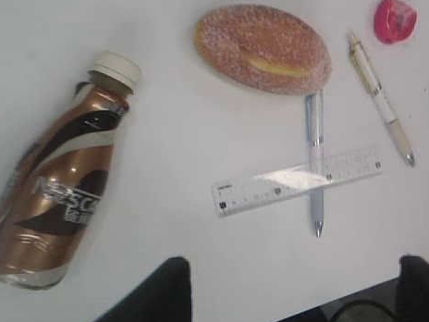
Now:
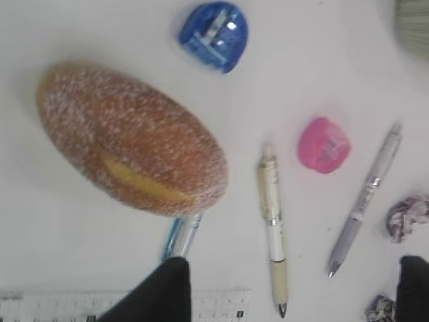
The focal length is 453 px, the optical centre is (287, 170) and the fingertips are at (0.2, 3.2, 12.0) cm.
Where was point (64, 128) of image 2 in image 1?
[220, 48]
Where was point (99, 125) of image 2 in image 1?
[239, 35]
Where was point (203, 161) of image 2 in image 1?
[308, 40]
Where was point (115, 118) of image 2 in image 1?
[246, 28]
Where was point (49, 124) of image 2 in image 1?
[210, 51]
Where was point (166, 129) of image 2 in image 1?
[278, 23]
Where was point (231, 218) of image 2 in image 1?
[343, 99]
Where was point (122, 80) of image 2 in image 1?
[241, 5]
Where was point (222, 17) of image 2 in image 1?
out of view
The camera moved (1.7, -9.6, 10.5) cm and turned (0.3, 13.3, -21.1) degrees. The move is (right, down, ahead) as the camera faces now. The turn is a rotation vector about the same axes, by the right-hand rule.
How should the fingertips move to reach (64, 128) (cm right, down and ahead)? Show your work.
In image 1: (220, 48)
Lens distortion: small
Corrected for the turn = (220, 48) rotated by (-0.3, -13.3, 21.1) degrees = (162, 8)
Disparity in y = 8 - 128 = -120 px
Pixels from centre = 8 - 170 = -162 px
Depth = (focal length × move down - pixels from centre × move ahead) / disparity = (453 × (-9.6) - (-162) × 10.5) / (-120) = (-4348.8 - (-1701)) / (-120) = -2647.8 / (-120) = 22.1 cm
Right of the camera = (x - centre x) × depth / focal length = (64 - 287) × 22.1 / 453 = -10.9 cm
Down from the camera = (y - centre y) × depth / focal length = (128 - 170) × 22.1 / 453 = -2.0 cm
Offset = (right, down, depth) - fingertips = (-10.9, -2.0, 22.1) - (0.2, 3.2, 12.0) = (-11.1, -5.2, 10.1) cm
Between the fingers? no
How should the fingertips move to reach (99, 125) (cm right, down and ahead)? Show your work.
In image 1: (239, 35)
Lens distortion: small
Corrected for the turn = (239, 35) rotated by (-0.3, -13.3, 21.1) degrees = (186, 4)
Disparity in y = 4 - 125 = -121 px
Pixels from centre = 4 - 170 = -166 px
Depth = (focal length × move down - pixels from centre × move ahead) / disparity = (453 × (-9.6) - (-166) × 10.5) / (-121) = (-4348.8 - (-1743)) / (-121) = -2605.8 / (-121) = 21.5 cm
Right of the camera = (x - centre x) × depth / focal length = (99 - 287) × 21.5 / 453 = -8.9 cm
Down from the camera = (y - centre y) × depth / focal length = (125 - 170) × 21.5 / 453 = -2.1 cm
Offset = (right, down, depth) - fingertips = (-8.9, -2.1, 21.5) - (0.2, 3.2, 12.0) = (-9.1, -5.3, 9.5) cm
Between the fingers? no
